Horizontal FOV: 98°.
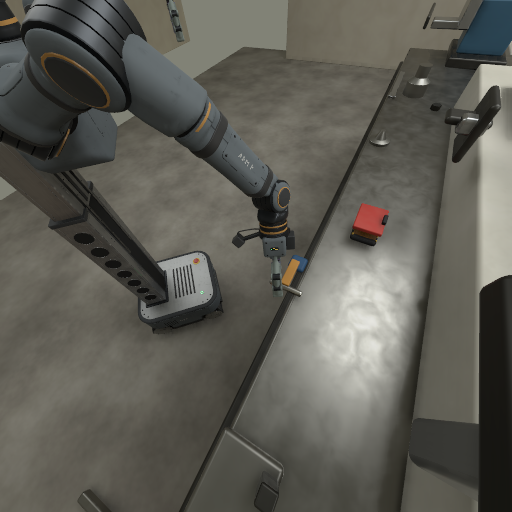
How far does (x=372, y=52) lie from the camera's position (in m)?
3.49

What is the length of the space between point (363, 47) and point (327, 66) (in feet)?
1.82

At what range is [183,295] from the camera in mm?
1307

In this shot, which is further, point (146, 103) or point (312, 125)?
point (312, 125)

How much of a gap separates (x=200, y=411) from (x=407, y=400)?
1.09 m

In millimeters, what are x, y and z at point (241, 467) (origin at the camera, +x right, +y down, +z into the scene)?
(-26, 379, 399)

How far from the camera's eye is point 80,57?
0.664ft

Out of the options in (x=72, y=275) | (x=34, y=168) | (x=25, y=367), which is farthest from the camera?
(x=72, y=275)

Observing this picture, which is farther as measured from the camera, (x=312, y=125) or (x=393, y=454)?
(x=312, y=125)

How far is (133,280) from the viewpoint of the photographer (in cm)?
105.4

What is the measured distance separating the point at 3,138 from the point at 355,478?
0.87 meters

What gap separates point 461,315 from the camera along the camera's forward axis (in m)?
0.44

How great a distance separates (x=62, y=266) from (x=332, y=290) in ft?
6.93

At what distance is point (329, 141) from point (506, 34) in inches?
55.11

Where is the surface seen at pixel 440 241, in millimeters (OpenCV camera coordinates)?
(546, -43, 659)

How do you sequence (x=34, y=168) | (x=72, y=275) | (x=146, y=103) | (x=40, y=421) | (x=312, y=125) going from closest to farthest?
(x=146, y=103) → (x=34, y=168) → (x=40, y=421) → (x=72, y=275) → (x=312, y=125)

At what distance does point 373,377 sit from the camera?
506 mm

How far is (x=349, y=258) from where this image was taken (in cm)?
68.2

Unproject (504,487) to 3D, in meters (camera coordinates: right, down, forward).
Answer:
(0.152, 0.142, 0.137)

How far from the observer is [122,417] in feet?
3.95

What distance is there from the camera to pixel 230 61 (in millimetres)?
4202

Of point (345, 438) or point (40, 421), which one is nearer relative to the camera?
point (345, 438)

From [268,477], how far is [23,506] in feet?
4.96
